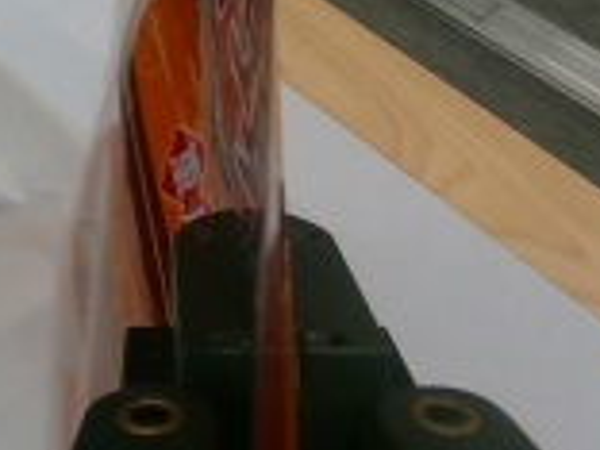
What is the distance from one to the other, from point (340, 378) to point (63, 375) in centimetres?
23.9

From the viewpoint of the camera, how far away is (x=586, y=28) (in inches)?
50.32

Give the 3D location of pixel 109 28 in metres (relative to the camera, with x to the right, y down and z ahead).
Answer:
(-0.090, -0.092, 0.384)

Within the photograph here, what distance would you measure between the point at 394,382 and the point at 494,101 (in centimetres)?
117.1

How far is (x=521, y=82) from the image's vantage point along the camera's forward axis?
1.227 meters

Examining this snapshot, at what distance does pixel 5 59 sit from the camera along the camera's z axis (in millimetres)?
371

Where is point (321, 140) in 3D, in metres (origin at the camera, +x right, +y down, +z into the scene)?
(0.008, -0.036, 0.359)

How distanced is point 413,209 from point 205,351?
0.272m

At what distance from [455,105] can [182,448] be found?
1.124ft

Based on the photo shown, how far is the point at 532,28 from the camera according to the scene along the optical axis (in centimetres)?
127.4

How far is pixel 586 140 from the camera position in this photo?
1.187 metres

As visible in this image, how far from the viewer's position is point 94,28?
0.383m

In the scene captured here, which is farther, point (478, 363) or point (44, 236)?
point (478, 363)

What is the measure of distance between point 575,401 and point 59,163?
0.647 feet

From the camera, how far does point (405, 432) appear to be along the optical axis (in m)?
0.071

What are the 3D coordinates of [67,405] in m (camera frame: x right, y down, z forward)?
(-0.084, 0.065, 0.291)

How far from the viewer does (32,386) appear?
295mm

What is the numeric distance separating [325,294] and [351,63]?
0.322 metres

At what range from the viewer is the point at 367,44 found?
1.337ft

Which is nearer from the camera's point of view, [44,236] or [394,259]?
[44,236]
